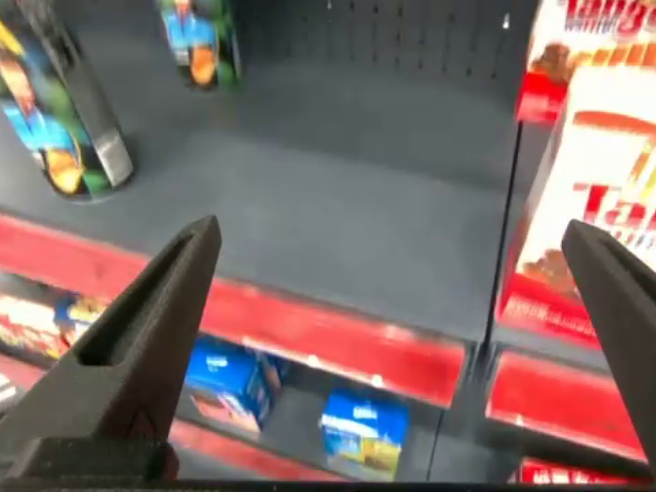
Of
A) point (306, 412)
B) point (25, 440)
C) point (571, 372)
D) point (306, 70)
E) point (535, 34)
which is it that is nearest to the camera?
point (25, 440)

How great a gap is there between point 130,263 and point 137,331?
0.847 feet

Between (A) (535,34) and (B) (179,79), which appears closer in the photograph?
(A) (535,34)

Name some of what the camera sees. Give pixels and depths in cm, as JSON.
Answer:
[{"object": "wafer box", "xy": [651, 217], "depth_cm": 17.1}, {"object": "cans", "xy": [51, 94], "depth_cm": 30.0}]

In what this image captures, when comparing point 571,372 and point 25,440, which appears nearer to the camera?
point 25,440

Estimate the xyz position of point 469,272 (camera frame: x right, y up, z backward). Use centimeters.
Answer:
(9.3, -1.8, -28.8)

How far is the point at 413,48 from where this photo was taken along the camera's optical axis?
1.490 feet

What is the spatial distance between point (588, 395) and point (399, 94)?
31.6cm

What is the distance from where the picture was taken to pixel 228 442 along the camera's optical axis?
63.8 centimetres

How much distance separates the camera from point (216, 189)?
362 millimetres

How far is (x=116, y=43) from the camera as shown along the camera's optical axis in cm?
55.3

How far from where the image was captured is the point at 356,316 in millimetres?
278

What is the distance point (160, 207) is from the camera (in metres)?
0.353

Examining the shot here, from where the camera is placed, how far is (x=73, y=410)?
2.74 inches

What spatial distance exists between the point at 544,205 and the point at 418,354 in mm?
119

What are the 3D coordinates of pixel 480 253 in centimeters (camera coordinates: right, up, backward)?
(10.4, -0.5, -29.8)

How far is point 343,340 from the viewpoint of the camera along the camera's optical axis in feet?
0.921

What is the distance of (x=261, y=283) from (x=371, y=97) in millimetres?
235
